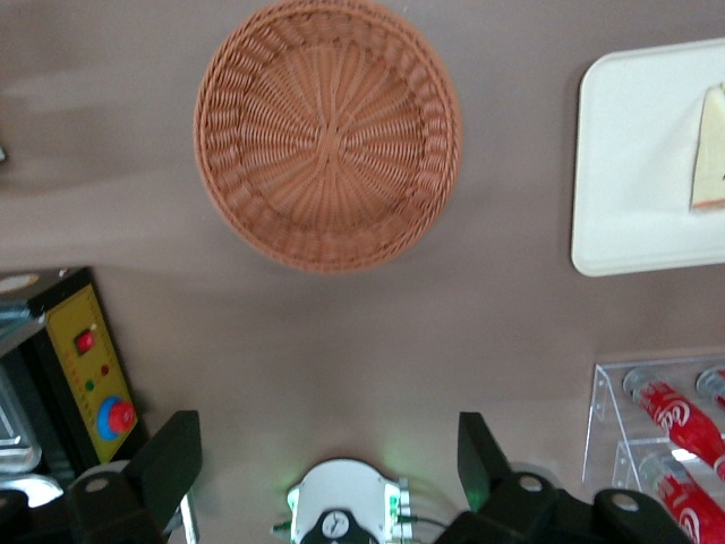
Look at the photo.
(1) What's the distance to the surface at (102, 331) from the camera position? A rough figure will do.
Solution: 0.60 meters from the camera.
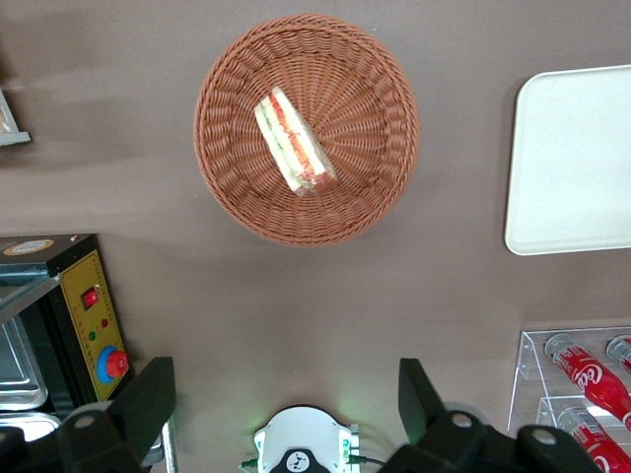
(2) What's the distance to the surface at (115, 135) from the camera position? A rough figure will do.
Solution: 0.55 meters from the camera.
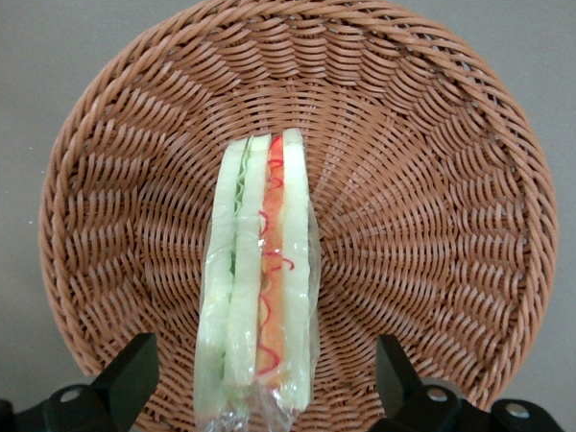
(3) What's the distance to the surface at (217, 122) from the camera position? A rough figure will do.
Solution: 0.24 meters from the camera.
